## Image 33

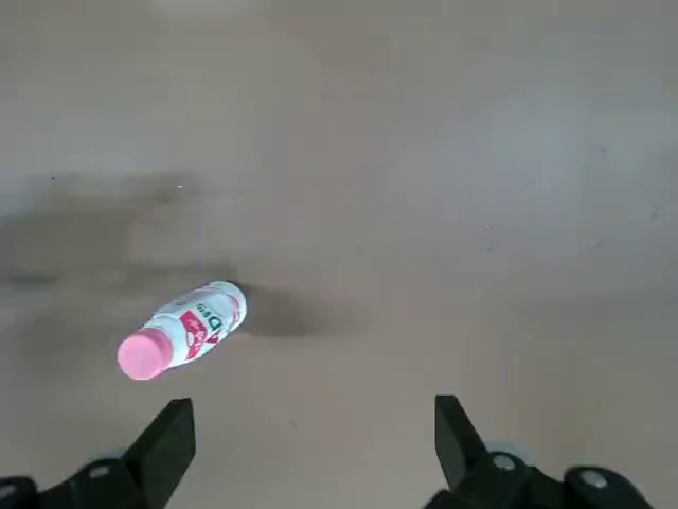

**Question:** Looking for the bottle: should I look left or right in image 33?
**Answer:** left

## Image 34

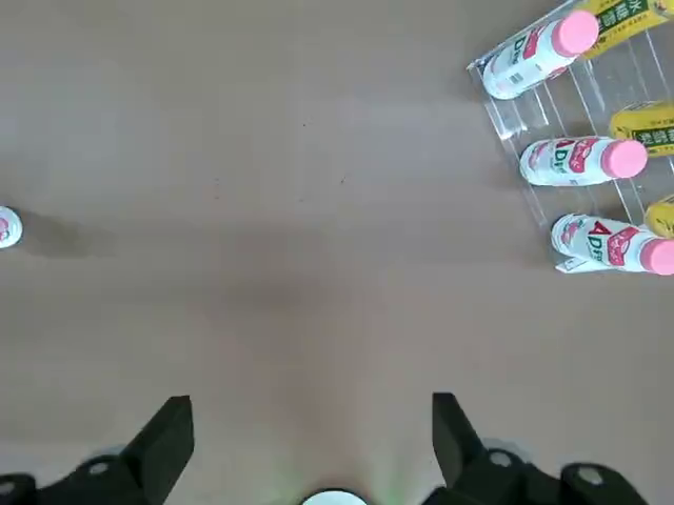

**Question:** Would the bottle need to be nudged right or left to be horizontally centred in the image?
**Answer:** left

